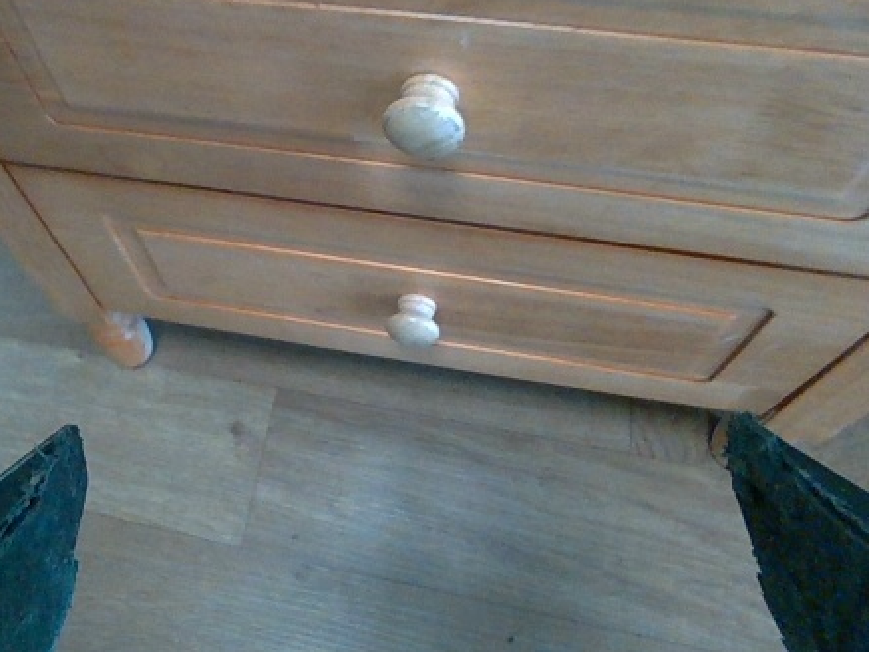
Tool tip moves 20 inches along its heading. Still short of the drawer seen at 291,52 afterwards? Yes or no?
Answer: no
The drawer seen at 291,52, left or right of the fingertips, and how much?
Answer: left 0.8 inches
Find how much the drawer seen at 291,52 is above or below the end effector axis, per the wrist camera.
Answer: up 0.2 inches
